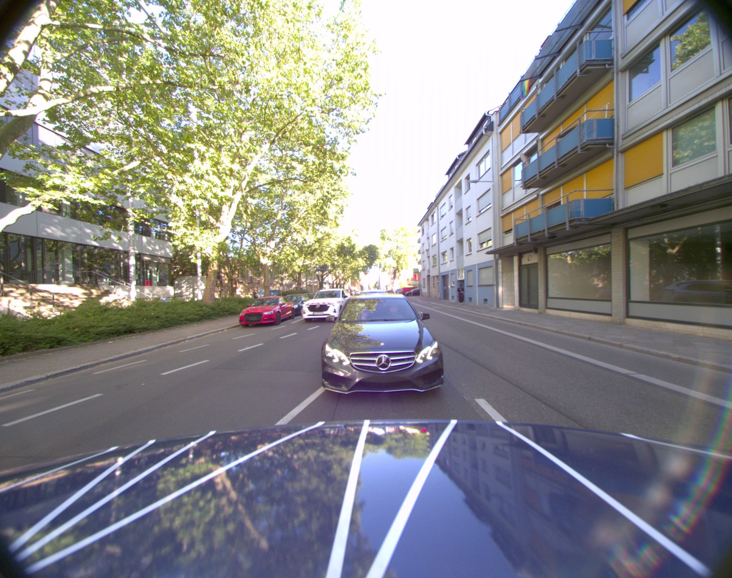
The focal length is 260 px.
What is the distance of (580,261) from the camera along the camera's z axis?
503 inches

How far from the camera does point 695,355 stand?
574 centimetres

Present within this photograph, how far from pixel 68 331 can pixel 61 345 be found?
103 centimetres

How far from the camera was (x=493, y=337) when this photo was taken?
8552 mm

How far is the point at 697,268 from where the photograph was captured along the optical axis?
12.7m

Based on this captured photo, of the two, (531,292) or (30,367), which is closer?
(30,367)

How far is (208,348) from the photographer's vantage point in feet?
27.1

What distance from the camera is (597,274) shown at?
1274 cm

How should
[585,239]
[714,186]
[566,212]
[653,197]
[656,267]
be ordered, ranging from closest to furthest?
[714,186], [653,197], [566,212], [585,239], [656,267]

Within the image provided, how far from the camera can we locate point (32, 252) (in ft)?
54.3

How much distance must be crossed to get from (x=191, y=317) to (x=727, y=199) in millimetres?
18866

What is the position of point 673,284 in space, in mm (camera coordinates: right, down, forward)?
(15199, -372, 12753)

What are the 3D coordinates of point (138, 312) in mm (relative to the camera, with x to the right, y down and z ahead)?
(-9947, 883, 11154)

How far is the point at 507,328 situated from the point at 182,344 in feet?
41.2

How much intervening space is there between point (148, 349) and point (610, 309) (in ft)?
52.4

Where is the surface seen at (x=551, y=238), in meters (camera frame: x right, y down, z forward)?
(7.49, -2.16, 10.44)

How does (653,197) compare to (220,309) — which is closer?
(653,197)

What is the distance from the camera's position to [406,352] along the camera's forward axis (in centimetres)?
363

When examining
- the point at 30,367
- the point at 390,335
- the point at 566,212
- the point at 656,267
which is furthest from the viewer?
the point at 656,267

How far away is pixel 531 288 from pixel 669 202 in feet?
25.7

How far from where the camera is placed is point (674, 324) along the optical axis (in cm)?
747

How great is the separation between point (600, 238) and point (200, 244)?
17210 millimetres
